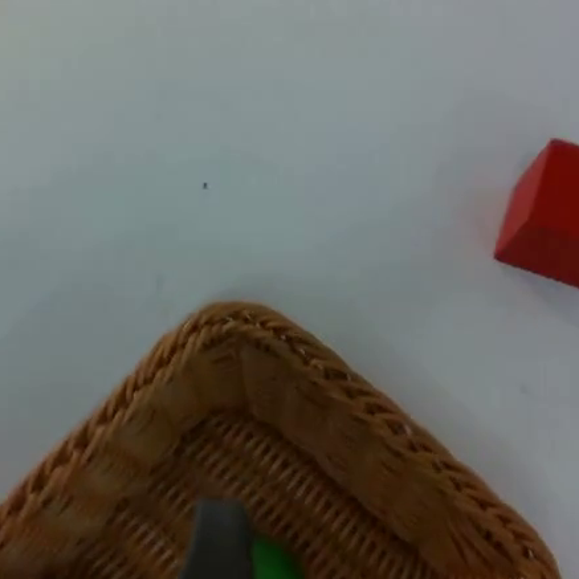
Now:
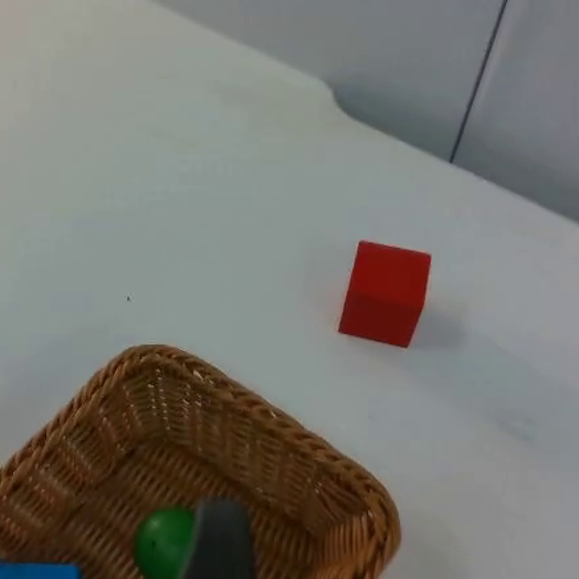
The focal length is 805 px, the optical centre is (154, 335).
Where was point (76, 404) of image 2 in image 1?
[131, 387]
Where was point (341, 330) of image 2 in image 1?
[498, 257]
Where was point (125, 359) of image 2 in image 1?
[202, 324]
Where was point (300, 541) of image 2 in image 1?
[412, 573]
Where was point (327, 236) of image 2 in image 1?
[494, 102]
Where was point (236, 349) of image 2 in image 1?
[348, 275]
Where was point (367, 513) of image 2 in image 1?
out of view
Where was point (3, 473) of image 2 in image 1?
[29, 487]
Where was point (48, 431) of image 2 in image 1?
[91, 426]
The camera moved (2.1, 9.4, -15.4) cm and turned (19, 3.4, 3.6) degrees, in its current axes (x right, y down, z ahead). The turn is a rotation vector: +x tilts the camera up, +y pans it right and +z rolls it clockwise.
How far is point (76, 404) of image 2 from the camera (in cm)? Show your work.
In image 1: (131, 387)
Lens distortion: small
Without the rotation = (131, 387) rotated by (-19, -3.4, -3.6) degrees = (91, 675)
Parallax in y = 675 − 404 = 271 px
Pixels from centre = 675 − 335 = 340 px
Depth = (focal length × move down − pixels from centre × move ahead) / parallax = (805 × 9.4 − 340 × (-15.4)) / 271 = (7567 − (-5236)) / 271 = 12803 / 271 = 47.2 cm
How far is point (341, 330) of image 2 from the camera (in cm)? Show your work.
In image 1: (498, 257)
Lens distortion: small
Without the rotation = (498, 257) rotated by (-19, -3.4, -3.6) degrees = (451, 506)
Parallax in y = 506 − 330 = 176 px
Pixels from centre = 506 − 335 = 171 px
Depth = (focal length × move down − pixels from centre × move ahead) / parallax = (805 × 9.4 − 171 × (-15.4)) / 176 = (7567 − (-2633.4)) / 176 = 10200.4 / 176 = 58.0 cm
